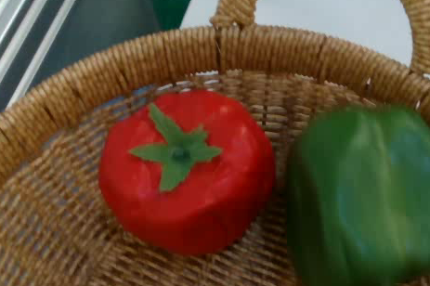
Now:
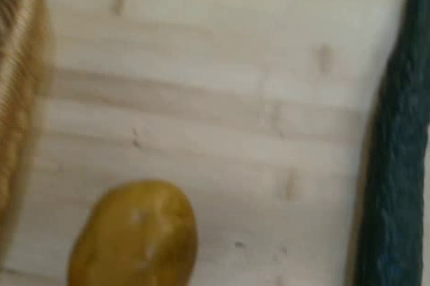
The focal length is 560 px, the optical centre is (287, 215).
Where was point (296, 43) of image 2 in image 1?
out of view
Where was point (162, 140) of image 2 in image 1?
out of view
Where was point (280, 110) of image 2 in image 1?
out of view
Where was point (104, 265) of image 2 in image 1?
out of view
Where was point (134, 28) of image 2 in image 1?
out of view
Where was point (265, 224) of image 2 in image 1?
out of view
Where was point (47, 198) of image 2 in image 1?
out of view
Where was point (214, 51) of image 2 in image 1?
out of view
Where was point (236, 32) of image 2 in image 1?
out of view
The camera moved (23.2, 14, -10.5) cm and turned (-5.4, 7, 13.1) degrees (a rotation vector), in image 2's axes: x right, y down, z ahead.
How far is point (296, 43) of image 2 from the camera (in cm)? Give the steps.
Match in image 1: out of view, so can't triangulate
Depth by eye ~ 39.1 cm
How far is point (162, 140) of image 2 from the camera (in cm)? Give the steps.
Match in image 1: out of view, so can't triangulate
Depth by eye ~ 36.6 cm
